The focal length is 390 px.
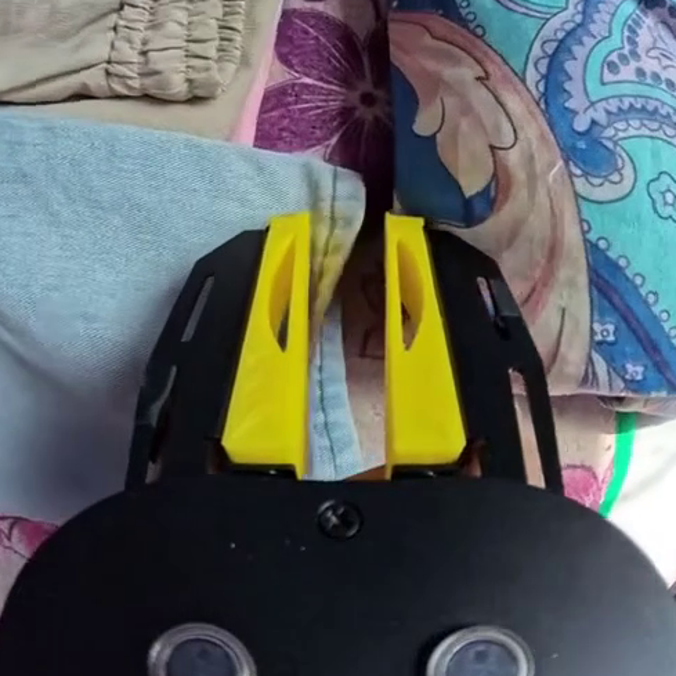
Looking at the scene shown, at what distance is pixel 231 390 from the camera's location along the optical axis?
0.076 m

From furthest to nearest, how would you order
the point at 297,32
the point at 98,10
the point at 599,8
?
the point at 297,32 → the point at 98,10 → the point at 599,8

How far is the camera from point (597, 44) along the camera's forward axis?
0.091 meters

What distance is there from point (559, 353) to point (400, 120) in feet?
0.368

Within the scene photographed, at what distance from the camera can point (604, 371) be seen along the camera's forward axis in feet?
0.387

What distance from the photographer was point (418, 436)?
69 mm

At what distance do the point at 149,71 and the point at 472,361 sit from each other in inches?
6.51

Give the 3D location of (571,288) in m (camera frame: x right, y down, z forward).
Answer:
(0.075, -0.012, 0.112)

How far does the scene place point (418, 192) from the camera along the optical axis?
5.55 inches

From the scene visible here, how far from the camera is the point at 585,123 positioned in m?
0.099

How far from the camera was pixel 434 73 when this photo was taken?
0.125 metres

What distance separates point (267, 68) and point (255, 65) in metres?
0.021

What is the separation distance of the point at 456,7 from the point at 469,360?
0.453ft

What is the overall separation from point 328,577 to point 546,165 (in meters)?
0.124

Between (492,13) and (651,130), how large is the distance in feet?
0.243

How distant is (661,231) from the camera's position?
0.097 m

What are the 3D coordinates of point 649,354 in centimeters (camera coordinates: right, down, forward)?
(10.5, 1.3, 11.1)

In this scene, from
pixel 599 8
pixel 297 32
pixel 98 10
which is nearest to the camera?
pixel 599 8

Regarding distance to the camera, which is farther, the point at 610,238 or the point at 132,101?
the point at 132,101

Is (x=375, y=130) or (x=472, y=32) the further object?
(x=375, y=130)

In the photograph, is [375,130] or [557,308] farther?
[375,130]

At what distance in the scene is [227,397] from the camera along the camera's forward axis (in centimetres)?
7.5

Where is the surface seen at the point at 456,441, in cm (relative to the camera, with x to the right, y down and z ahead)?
(2.1, 1.9, 6.8)
